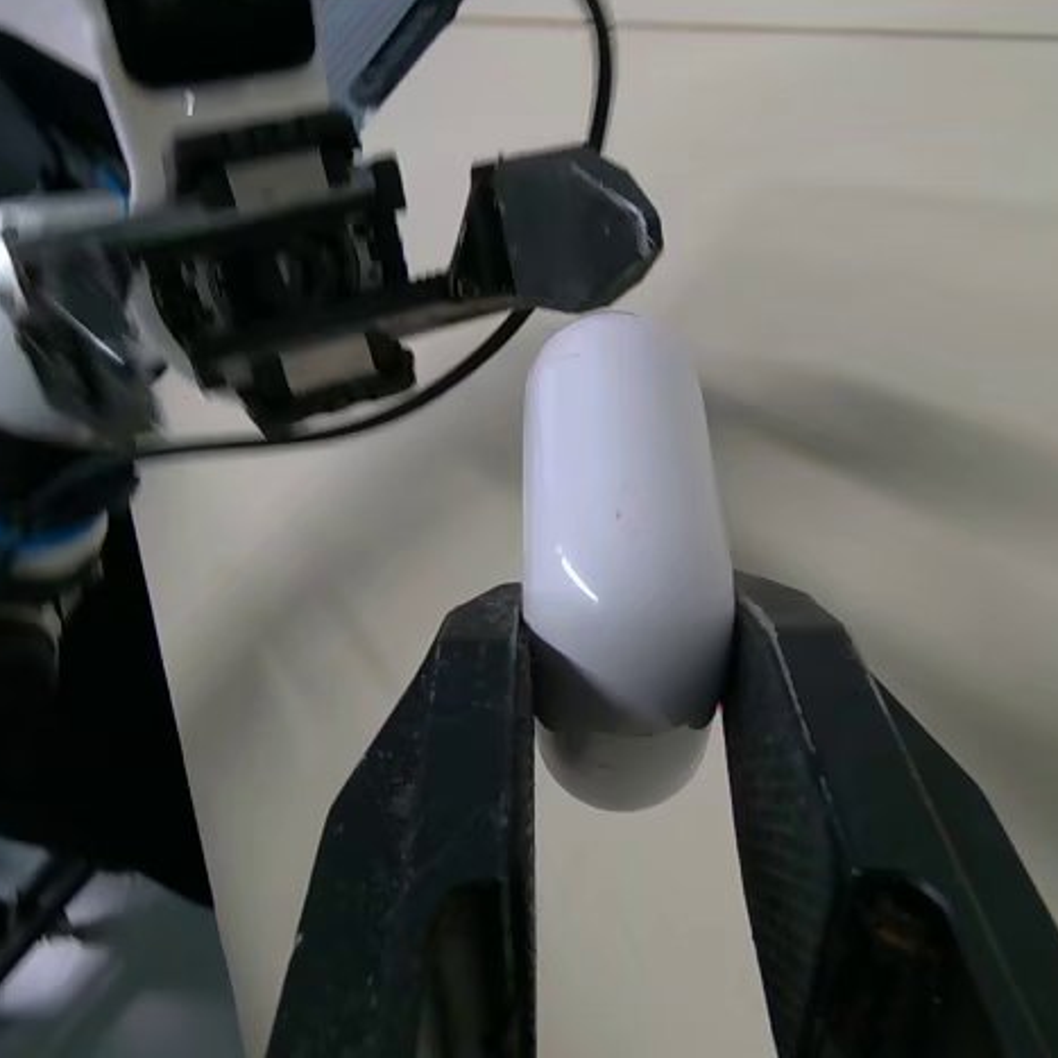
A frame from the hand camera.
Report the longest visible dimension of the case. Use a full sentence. The actual length of the case is close to 0.058 metres.
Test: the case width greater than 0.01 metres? Yes
